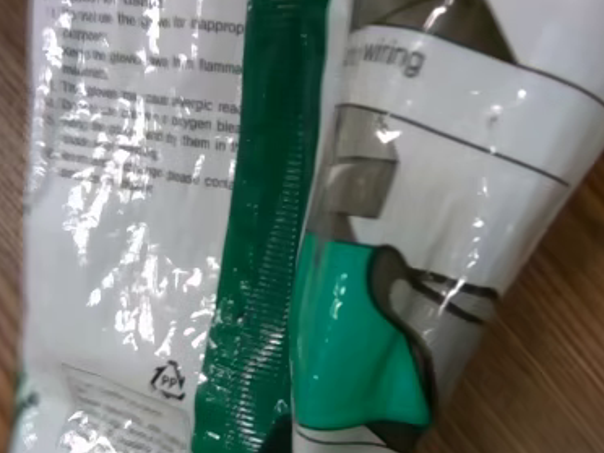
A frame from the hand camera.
(1) quick q: the surface at (168, 166) under 200mm from the cam? Write 1 for yes and 0 for no.
Solution: 1
(2) If you stretched a string from the surface at (403, 207) straight to the surface at (120, 138), how long would it be? A rough figure will do.
Solution: 81mm
(3) Tell me how far into the scene the surface at (148, 120) sits, measured from the camera. A rough figure will do.
Solution: 120mm
(4) I'd like the distance from the camera to the surface at (120, 138). A rough figure will do.
Solution: 122mm
